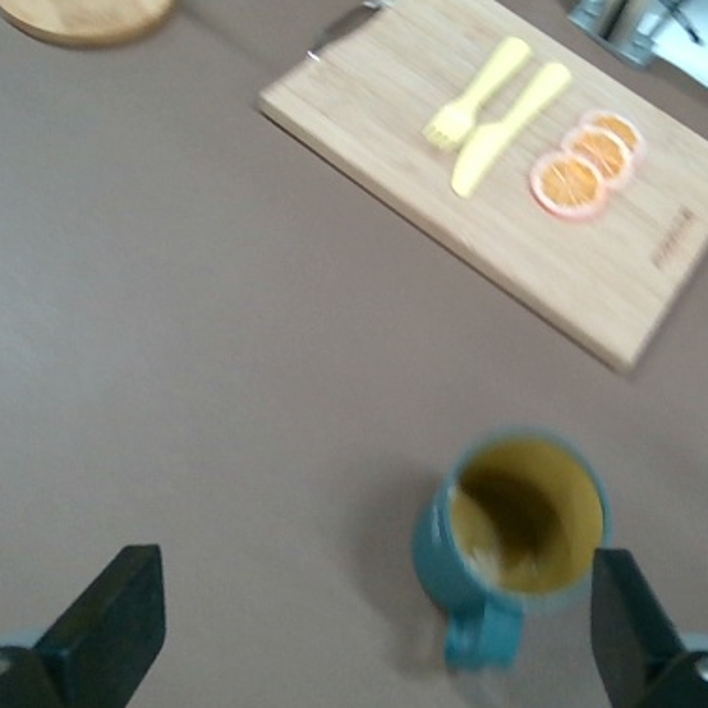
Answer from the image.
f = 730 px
1. Tell me the along-axis distance from the gripper's tips to the cup near (x=511, y=532).
About 23.9 cm, forward only.
2. Sideways distance, fingertips to the cup near (x=511, y=532)?
Approximately 6.0 cm to the right.
